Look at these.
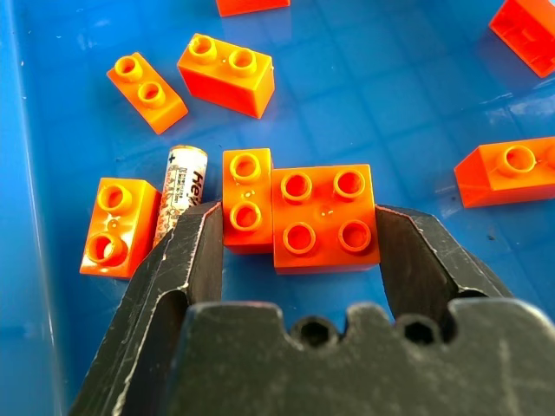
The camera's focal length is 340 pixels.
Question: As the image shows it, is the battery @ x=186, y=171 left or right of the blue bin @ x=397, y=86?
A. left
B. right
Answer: A. left

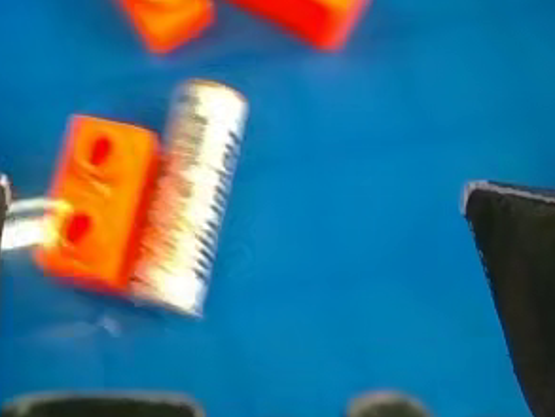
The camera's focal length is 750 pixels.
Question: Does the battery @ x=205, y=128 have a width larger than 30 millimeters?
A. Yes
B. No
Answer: B. No

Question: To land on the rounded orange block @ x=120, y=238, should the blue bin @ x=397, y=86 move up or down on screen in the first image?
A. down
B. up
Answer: A. down

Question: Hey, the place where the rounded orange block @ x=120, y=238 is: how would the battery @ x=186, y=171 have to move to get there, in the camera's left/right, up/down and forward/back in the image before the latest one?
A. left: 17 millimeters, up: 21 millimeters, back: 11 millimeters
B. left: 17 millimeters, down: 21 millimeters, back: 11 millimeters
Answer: B. left: 17 millimeters, down: 21 millimeters, back: 11 millimeters

